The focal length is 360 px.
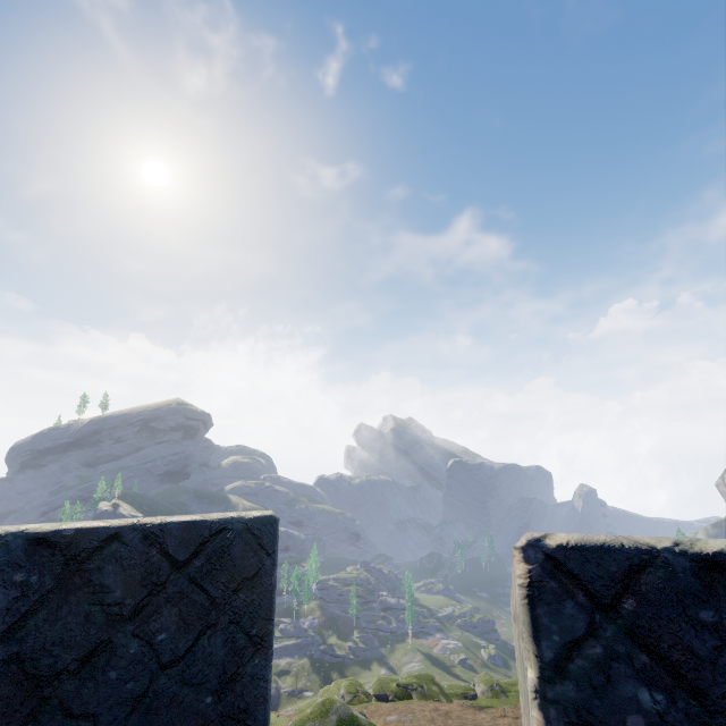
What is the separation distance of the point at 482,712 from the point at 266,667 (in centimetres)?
6624

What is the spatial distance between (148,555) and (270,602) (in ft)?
1.88

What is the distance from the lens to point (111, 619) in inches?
54.4

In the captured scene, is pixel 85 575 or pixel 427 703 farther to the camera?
pixel 427 703

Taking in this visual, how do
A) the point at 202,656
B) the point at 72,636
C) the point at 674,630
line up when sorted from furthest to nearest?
the point at 202,656, the point at 72,636, the point at 674,630

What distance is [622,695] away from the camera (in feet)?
2.98

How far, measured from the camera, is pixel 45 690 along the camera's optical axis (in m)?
1.26

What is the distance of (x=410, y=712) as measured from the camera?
45.0 meters

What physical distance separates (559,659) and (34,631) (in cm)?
172

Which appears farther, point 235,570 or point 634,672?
point 235,570

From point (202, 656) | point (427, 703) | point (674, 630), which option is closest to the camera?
point (674, 630)

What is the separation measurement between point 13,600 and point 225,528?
71 centimetres

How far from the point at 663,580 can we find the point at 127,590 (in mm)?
1800

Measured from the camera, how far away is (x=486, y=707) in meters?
49.4

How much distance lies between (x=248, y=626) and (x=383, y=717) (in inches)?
2355

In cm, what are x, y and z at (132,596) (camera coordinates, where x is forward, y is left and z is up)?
(143, 91, -92)

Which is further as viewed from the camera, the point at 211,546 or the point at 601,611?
the point at 211,546

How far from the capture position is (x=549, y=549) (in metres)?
1.04

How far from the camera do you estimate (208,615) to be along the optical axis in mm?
1521

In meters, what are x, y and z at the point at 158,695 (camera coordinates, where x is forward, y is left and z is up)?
(1.39, 0.78, -1.27)

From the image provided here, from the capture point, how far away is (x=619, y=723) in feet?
2.94

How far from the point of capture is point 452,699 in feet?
165

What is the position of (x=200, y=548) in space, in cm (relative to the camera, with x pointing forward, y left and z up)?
(157, 70, -80)
